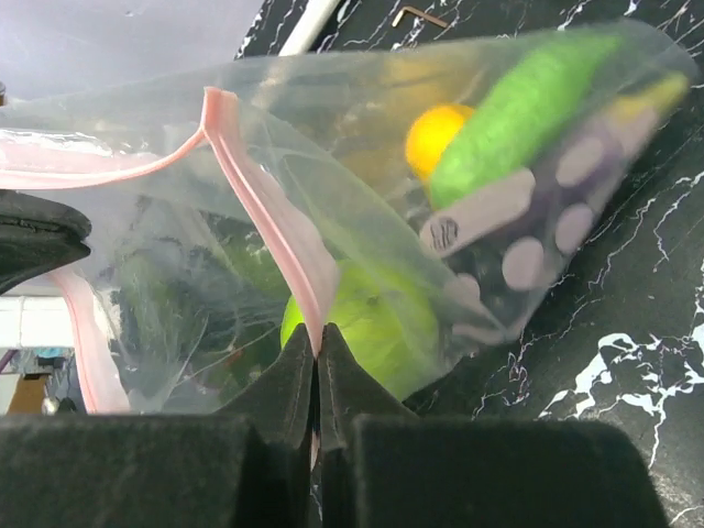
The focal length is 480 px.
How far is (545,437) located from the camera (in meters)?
0.034

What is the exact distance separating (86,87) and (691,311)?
68.8 cm

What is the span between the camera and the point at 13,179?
0.113 m

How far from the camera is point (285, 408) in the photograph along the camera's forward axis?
0.080 meters

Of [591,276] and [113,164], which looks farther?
[591,276]

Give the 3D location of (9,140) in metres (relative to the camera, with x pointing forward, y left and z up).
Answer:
(0.115, 0.087, 0.031)

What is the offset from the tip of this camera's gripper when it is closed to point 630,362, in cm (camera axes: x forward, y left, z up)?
(17.0, -19.2, -4.3)

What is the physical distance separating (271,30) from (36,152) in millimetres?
551

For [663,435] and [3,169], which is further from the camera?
[663,435]

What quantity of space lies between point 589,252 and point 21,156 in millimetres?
338

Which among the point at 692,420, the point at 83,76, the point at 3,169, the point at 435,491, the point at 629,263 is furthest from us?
the point at 83,76

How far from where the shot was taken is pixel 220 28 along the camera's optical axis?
65.0 centimetres

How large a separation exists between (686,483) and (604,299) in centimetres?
11.7

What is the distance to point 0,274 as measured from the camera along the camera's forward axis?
143mm

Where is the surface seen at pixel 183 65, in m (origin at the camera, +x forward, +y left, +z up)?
(0.656, 0.237, 0.279)

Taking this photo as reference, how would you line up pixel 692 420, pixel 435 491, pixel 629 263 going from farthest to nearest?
pixel 629 263 → pixel 692 420 → pixel 435 491

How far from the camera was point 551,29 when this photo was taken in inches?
14.80

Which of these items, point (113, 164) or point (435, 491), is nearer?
point (435, 491)

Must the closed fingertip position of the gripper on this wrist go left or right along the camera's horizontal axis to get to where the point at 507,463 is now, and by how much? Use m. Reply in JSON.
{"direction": "right", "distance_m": 0.022}

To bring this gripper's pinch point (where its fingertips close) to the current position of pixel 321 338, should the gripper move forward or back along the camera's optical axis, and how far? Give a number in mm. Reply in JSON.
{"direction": "back", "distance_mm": 24}

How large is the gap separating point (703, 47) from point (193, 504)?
39.8cm

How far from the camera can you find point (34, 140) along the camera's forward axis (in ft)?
0.378

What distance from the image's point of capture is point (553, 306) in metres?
0.352

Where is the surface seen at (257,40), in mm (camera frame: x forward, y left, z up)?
(612, 122, 290)

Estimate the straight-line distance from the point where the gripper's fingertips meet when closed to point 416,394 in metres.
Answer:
0.286

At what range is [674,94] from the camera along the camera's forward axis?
305mm
